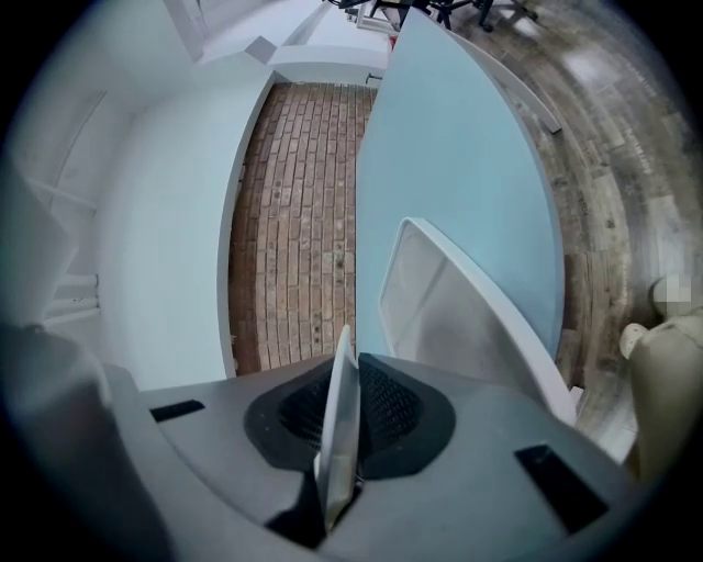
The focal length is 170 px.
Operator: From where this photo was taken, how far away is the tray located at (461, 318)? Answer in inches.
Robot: Around 6.0 inches
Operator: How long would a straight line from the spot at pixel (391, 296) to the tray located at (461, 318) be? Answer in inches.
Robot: Around 7.6 inches
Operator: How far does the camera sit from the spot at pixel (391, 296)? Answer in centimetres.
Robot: Around 34.3 centimetres
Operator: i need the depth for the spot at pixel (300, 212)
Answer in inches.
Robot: Around 34.6 inches
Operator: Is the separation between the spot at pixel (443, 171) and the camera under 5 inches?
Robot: No
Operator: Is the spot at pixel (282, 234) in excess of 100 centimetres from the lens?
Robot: No
